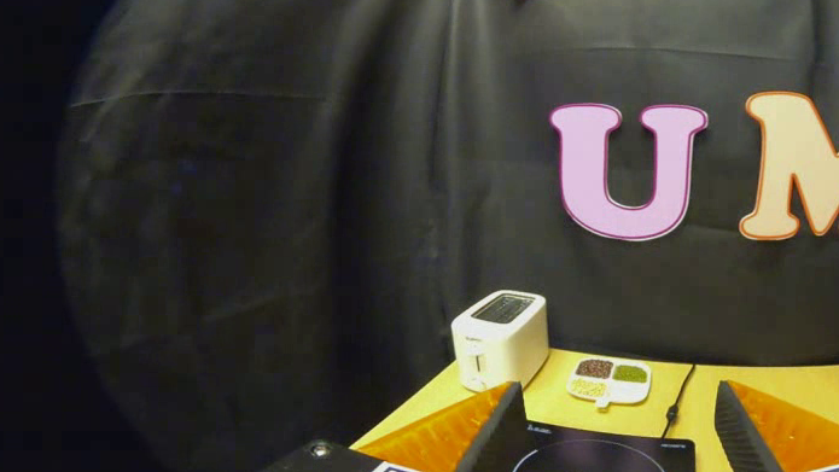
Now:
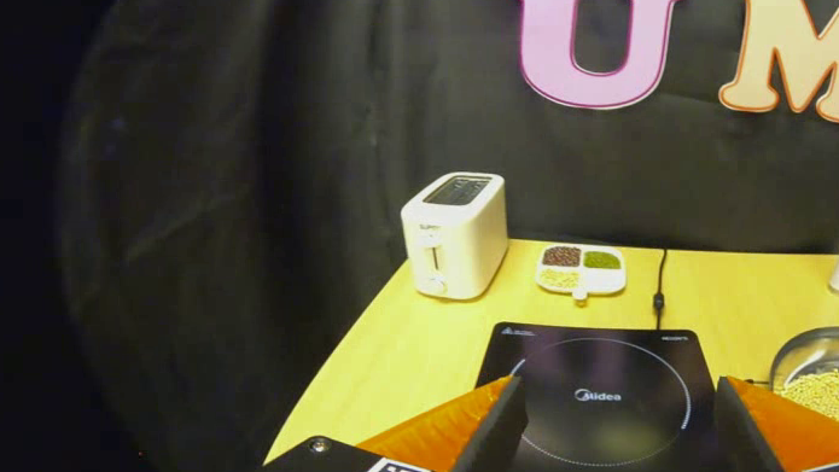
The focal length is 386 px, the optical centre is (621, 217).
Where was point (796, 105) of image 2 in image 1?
[818, 229]
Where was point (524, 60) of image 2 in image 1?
[564, 193]
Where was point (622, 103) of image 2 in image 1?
[652, 235]
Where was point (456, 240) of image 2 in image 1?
[496, 351]
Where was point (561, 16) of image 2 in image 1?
[594, 150]
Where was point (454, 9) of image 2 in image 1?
[501, 139]
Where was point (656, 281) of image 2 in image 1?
[676, 394]
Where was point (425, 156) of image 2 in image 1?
[479, 273]
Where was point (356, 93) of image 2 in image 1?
[418, 209]
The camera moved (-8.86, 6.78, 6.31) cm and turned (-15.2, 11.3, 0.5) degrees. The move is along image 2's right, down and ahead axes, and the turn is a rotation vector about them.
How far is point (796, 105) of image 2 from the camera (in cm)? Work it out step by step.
Match in image 1: (818, 229)
Lens distortion: too large to triangulate
Depth by eye: about 63.4 cm
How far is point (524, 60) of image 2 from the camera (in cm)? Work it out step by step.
Match in image 1: (564, 193)
Lens distortion: too large to triangulate
Depth by eye: about 63.4 cm
